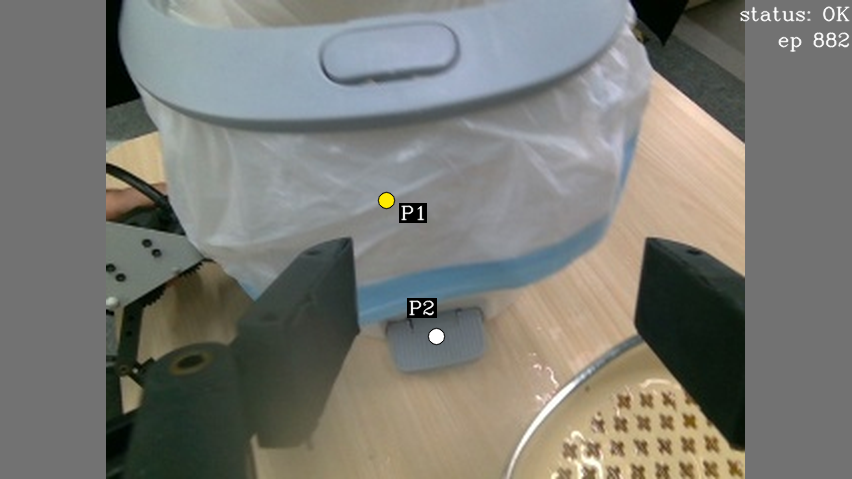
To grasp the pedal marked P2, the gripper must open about 0.04 meters.
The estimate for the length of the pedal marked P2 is 0.07 meters.
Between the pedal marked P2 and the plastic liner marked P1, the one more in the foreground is the plastic liner.
